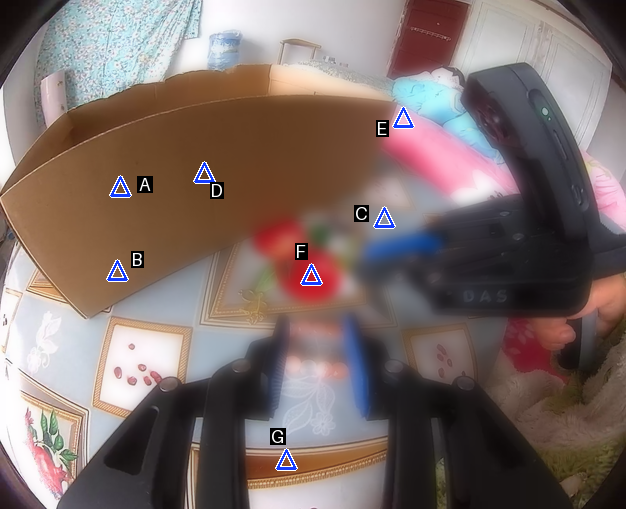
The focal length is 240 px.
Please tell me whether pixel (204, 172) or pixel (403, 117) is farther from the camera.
pixel (403, 117)
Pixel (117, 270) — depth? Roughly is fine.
approximately 0.11 metres
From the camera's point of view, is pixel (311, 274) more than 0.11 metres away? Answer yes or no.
yes
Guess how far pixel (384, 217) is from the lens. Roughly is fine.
approximately 0.23 metres
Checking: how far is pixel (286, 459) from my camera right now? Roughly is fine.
approximately 0.10 metres
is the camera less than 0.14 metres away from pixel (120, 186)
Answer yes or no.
yes
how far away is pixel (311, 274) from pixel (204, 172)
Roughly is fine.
approximately 0.10 metres
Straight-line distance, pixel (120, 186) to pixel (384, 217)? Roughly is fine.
approximately 0.22 metres
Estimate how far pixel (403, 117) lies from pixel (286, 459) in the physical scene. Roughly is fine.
approximately 0.59 metres
